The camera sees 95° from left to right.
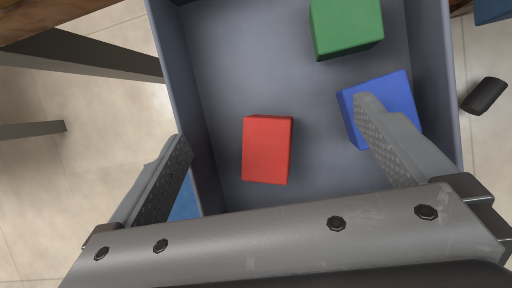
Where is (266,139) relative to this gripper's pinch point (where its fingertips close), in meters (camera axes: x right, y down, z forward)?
(0.001, 0.008, 0.018)

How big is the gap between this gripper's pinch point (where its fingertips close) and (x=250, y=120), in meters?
0.021

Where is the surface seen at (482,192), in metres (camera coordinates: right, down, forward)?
(0.065, 0.014, 0.067)

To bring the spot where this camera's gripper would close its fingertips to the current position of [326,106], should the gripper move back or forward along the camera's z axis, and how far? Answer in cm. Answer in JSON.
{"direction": "forward", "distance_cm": 4.0}

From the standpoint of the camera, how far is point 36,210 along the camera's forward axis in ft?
4.290

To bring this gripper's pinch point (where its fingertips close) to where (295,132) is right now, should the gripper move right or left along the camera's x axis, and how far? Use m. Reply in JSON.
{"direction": "right", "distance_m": 0.028}

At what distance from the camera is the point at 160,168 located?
129mm

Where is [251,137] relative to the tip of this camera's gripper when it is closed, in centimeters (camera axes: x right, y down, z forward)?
(-1.0, 0.6, 2.0)

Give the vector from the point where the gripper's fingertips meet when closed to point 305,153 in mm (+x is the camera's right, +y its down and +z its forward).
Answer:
(37, 19, 50)

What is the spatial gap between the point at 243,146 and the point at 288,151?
0.034 m

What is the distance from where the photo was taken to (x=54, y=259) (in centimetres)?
135.0

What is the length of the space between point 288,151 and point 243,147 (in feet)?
0.111

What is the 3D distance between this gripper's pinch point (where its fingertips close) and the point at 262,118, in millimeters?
18

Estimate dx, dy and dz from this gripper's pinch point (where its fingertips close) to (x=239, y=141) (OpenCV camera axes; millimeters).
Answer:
(-21, 9, 60)

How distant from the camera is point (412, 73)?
176 mm

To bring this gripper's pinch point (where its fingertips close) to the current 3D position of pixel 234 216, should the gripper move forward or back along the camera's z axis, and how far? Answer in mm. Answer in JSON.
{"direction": "back", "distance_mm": 84}

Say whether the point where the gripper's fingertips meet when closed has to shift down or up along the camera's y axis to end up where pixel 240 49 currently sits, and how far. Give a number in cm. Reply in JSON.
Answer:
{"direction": "up", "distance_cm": 6.9}

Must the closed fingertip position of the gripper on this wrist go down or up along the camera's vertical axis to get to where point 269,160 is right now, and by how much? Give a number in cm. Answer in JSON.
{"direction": "down", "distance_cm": 2.3}

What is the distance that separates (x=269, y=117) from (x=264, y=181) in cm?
4.9

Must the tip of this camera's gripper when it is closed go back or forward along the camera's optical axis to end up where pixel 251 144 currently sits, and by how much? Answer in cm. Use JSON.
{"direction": "forward", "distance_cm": 2.1}
